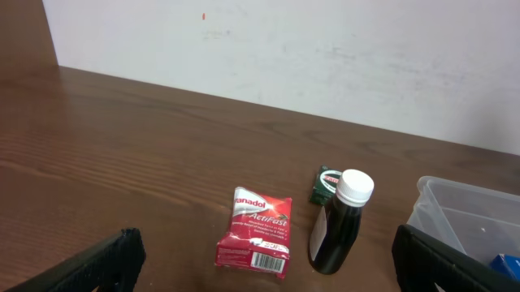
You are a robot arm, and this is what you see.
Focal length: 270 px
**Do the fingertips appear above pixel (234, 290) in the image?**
yes

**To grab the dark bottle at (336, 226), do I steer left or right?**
right

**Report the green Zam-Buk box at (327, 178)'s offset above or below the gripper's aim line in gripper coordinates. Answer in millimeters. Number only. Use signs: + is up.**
-131

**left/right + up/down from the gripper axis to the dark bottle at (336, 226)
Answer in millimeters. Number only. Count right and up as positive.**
68, -99

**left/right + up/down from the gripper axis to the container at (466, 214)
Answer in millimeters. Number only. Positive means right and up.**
224, -120

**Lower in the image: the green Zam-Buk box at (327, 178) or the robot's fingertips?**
the robot's fingertips

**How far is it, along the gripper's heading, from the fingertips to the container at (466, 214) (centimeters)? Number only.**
15.4

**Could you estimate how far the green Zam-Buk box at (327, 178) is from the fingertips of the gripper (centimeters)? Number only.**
29.1

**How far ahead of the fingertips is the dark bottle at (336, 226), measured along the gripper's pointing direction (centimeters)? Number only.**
11.3

